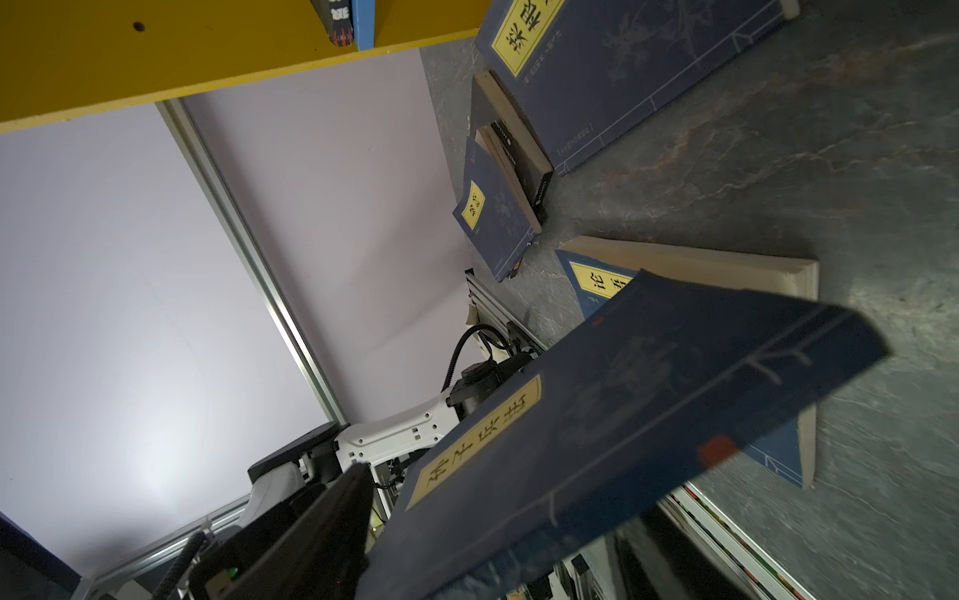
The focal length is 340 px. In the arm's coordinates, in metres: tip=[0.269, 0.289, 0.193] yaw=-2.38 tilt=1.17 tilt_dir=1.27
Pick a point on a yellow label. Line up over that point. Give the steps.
Yellow label: pixel (524, 34)
Going straight down, the gripper lands at: (861, 254)
Offset right in the picture ≈ -0.234 m
Offset up in the picture ≈ 0.010 m
Picture right, in the arm's axes = (cos(yaw), sin(yaw)) = (cos(-2.38), sin(-2.38)) = (-0.724, -0.690)
Picture up, in the arm's axes = (-sin(yaw), cos(yaw)) = (0.690, -0.724)
Move = offset right × picture right + offset up × picture up = -0.234 × (-0.724, -0.690) + 0.010 × (0.690, -0.724) = (0.176, 0.154) m
Goal = tip + move = (0.269, 0.289) + (0.176, 0.154) = (0.445, 0.443) m
Length of the move = √(0.176² + 0.154²) = 0.234 m
Lined up before moving (within 0.02 m)? 0.234 ≥ 0.02, so no
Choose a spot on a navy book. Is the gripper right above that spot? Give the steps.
Navy book: pixel (591, 63)
Going straight down, the gripper lands at: (861, 254)
Offset right in the picture ≈ -0.173 m
Offset up in the picture ≈ 0.010 m
Picture right, in the arm's axes = (cos(yaw), sin(yaw)) = (cos(-2.38), sin(-2.38)) = (-0.724, -0.690)
Picture up, in the arm's axes = (-sin(yaw), cos(yaw)) = (0.690, -0.724)
Move = offset right × picture right + offset up × picture up = -0.173 × (-0.724, -0.690) + 0.010 × (0.690, -0.724) = (0.132, 0.112) m
Goal = tip + move = (0.269, 0.289) + (0.132, 0.112) = (0.401, 0.401) m
Length of the move = √(0.132² + 0.112²) = 0.173 m
Lined up (within 0.02 m)? 0.173 ≥ 0.02, so no
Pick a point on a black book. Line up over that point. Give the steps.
Black book: pixel (491, 107)
Going straight down, the gripper lands at: (861, 254)
Offset right in the picture ≈ -0.307 m
Offset up in the picture ≈ -0.077 m (measured in the arm's xy plane; from this camera angle, the point appears above the landing spot)
Picture right, in the arm's axes = (cos(yaw), sin(yaw)) = (cos(-2.38), sin(-2.38)) = (-0.724, -0.690)
Picture up, in the arm's axes = (-sin(yaw), cos(yaw)) = (0.690, -0.724)
Move = offset right × picture right + offset up × picture up = -0.307 × (-0.724, -0.690) + (-0.077) × (0.690, -0.724) = (0.169, 0.268) m
Goal = tip + move = (0.269, 0.289) + (0.169, 0.268) = (0.438, 0.557) m
Length of the move = √(0.169² + 0.268²) = 0.317 m
Lined up before moving (within 0.02 m)? 0.317 ≥ 0.02, so no
